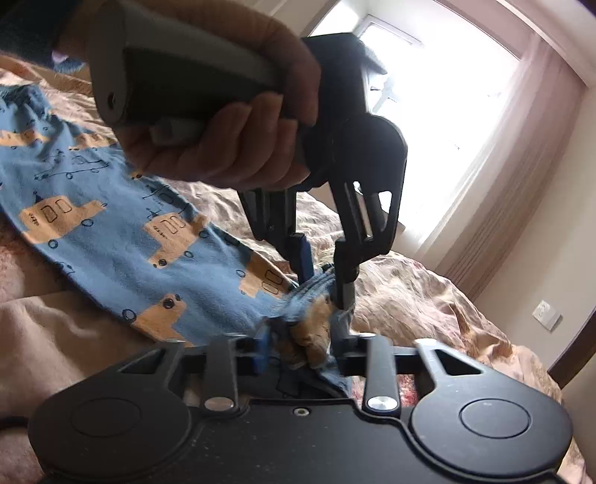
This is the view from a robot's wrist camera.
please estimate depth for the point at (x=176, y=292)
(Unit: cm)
15.7cm
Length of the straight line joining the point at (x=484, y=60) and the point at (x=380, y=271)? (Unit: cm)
248.4cm
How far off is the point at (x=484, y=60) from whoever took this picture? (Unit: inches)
60.0in
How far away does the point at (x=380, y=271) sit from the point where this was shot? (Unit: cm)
39.3cm
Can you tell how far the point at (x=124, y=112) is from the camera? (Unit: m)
0.071m
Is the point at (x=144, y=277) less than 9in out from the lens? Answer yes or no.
yes
